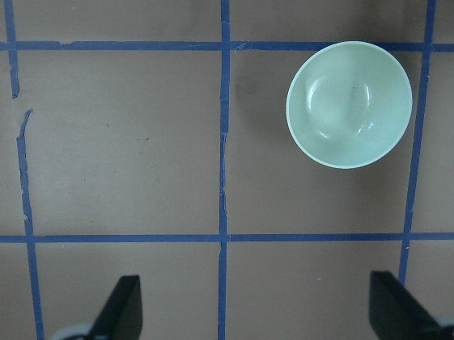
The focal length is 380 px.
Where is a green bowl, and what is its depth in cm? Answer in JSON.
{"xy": [350, 98], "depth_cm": 45.2}
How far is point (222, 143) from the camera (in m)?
0.462
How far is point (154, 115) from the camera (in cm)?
45.3
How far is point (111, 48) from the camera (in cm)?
43.8
